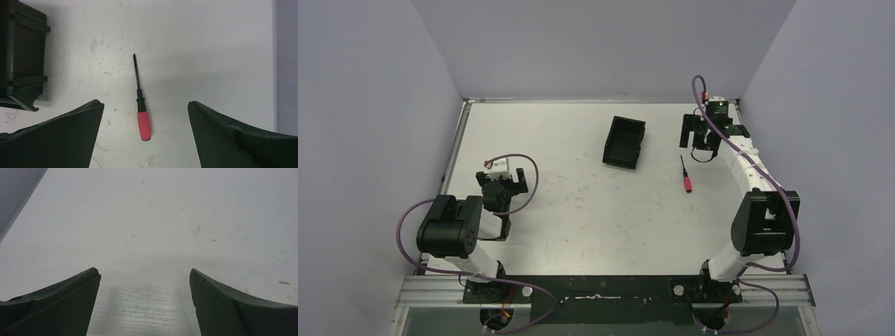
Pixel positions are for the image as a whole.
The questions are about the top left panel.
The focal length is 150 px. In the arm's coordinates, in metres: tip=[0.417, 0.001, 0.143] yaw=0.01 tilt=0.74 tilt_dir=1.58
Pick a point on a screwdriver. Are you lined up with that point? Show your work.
Screwdriver: at (140, 100)
Going straight down, the gripper lands at: (145, 84)
Offset right in the image ~ -0.009 m
Offset up in the image ~ -0.029 m
Image right, in the arm's axes = (cos(yaw), sin(yaw)) = (cos(0.01), sin(0.01)) = (1.000, 0.010)
Image up, in the arm's axes = (-sin(yaw), cos(yaw)) = (-0.010, 1.000)
Move = offset right * image right + offset up * image up = -0.009 * (1.000, 0.010) + (-0.029) * (-0.010, 1.000) = (-0.009, -0.029) m
Goal = tip + move = (0.417, 0.001) + (-0.009, -0.029) = (0.408, -0.028) m
Distance to move = sqrt((-0.009)**2 + (-0.029)**2) = 0.030 m
Lined up (within 0.02 m)? 0.030 >= 0.02, so no
